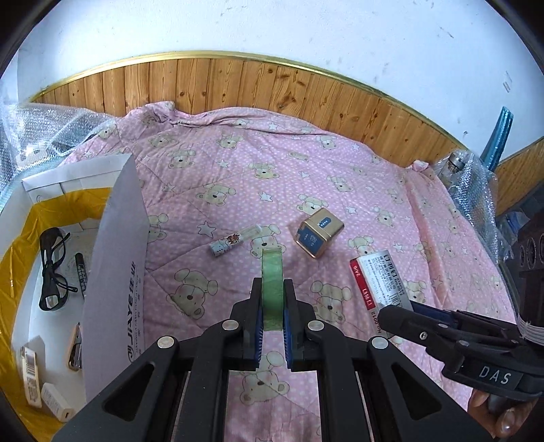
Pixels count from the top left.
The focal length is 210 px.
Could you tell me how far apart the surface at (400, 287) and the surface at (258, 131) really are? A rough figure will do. 21 inches
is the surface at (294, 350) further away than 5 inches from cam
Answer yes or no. no
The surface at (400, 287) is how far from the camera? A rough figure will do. 6 inches
